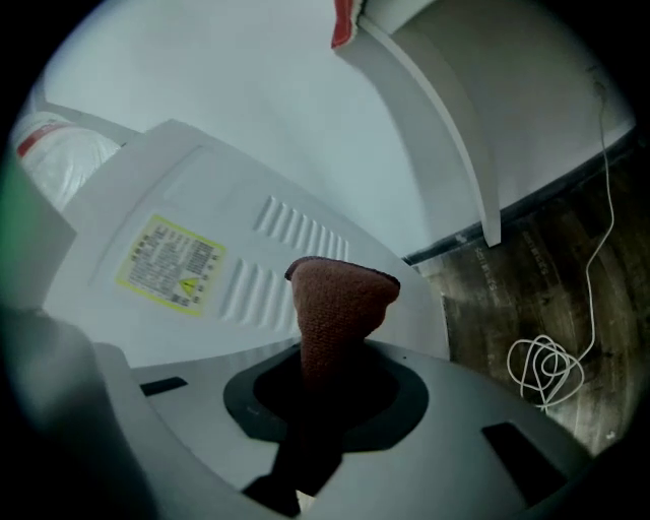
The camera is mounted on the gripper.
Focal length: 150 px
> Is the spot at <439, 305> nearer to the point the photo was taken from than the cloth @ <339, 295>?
no
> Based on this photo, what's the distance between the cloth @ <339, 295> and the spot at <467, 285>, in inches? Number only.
25.4
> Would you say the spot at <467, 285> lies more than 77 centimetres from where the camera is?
no
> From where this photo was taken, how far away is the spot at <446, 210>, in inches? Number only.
16.3
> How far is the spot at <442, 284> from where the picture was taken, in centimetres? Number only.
54.2
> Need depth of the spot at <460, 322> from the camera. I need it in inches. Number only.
16.9
